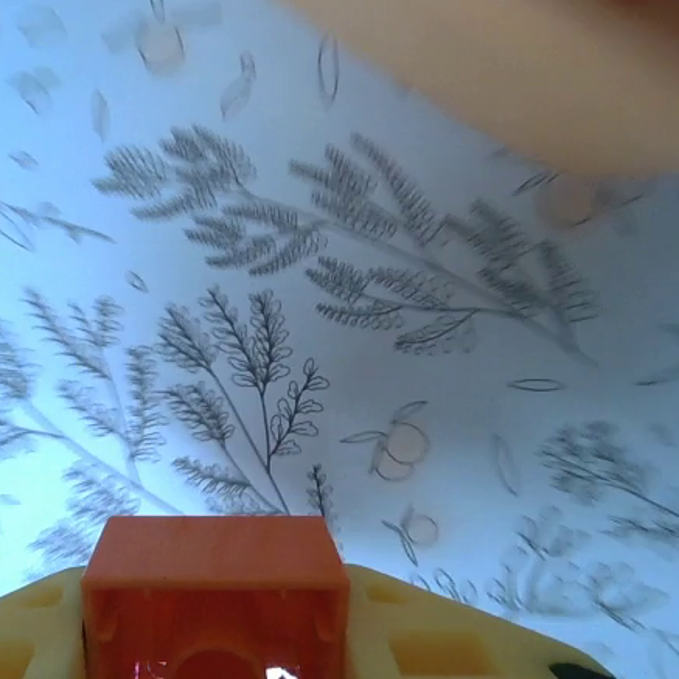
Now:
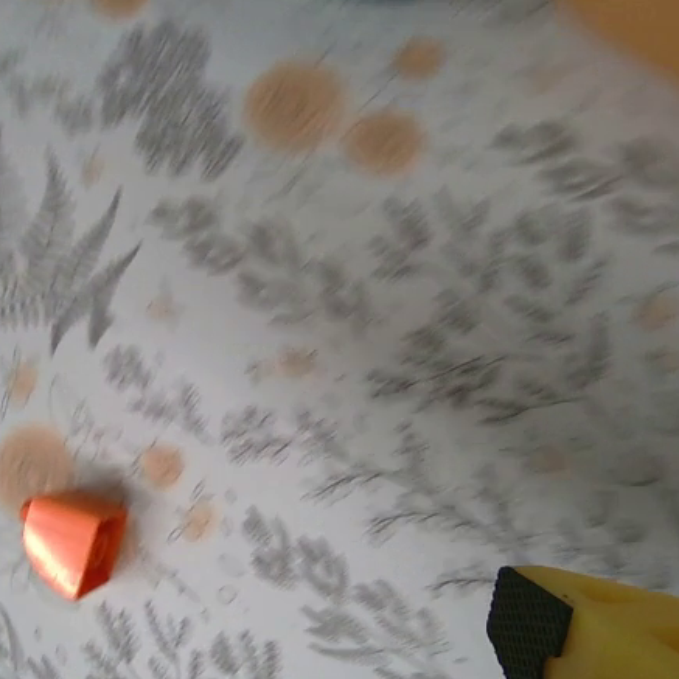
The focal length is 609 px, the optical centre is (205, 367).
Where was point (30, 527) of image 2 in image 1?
out of view
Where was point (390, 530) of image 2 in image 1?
out of view
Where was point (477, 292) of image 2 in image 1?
[126, 461]
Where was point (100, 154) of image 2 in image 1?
out of view
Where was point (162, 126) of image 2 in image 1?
out of view
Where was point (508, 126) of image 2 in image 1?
[121, 149]
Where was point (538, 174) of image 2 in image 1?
[186, 236]
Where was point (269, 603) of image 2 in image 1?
out of view
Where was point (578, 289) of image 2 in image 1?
[280, 433]
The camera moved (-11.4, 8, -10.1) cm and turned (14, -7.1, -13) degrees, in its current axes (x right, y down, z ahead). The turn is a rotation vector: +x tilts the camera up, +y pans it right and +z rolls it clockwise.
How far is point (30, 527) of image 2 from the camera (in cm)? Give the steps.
In image 1: out of view, so can't triangulate
Depth ~ 22.6 cm
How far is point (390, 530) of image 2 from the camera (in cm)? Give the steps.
In image 1: out of view, so can't triangulate
Depth ~ 22.8 cm
